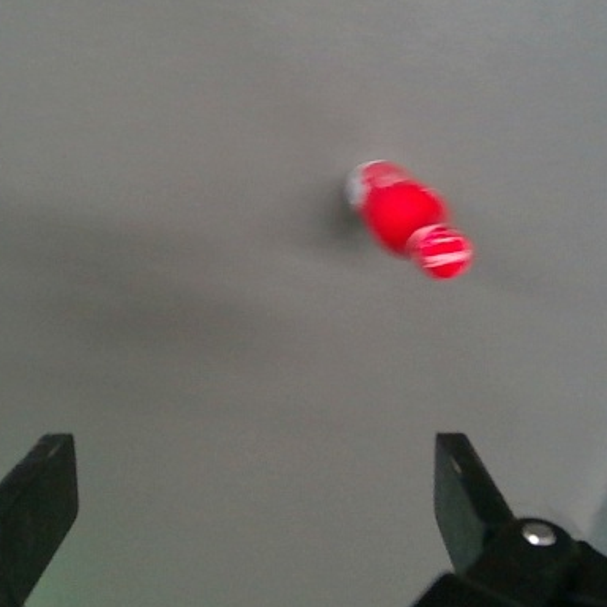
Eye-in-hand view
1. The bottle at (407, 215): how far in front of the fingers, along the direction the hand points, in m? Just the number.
0.245
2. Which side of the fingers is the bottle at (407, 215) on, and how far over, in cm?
right: 8.6
